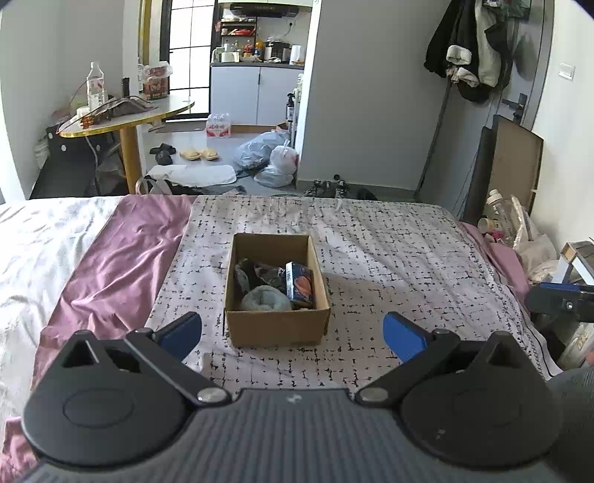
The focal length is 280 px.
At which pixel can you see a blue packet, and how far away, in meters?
(299, 284), 0.481 meters

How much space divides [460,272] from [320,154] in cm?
128.4

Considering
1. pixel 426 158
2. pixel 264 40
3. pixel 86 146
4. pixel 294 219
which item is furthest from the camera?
pixel 264 40

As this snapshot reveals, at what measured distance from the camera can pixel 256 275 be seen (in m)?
0.55

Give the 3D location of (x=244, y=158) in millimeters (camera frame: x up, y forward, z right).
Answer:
(633, 1837, -341)

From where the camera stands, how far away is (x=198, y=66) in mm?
2504

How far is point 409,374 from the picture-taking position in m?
0.07

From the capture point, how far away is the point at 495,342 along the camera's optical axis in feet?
0.24

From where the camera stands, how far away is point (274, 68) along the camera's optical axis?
7.400ft

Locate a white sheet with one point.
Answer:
(33,245)

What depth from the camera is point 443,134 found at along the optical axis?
1.56m

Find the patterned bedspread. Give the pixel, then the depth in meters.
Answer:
[390,260], 0.674 meters

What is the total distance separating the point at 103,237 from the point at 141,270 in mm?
201

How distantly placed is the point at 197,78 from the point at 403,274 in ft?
10.27

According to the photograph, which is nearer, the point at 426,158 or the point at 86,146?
the point at 86,146

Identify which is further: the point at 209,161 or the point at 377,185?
the point at 209,161

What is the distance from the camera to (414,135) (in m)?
1.64

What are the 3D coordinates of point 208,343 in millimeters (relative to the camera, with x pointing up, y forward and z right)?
(-160, 437, -144)

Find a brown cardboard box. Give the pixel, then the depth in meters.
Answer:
[277,329], 0.408 meters

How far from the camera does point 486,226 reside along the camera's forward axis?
87.7 centimetres

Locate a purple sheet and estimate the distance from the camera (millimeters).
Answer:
(115, 260), 570 millimeters

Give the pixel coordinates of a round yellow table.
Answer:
(126, 119)

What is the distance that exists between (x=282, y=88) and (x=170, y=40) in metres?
1.51
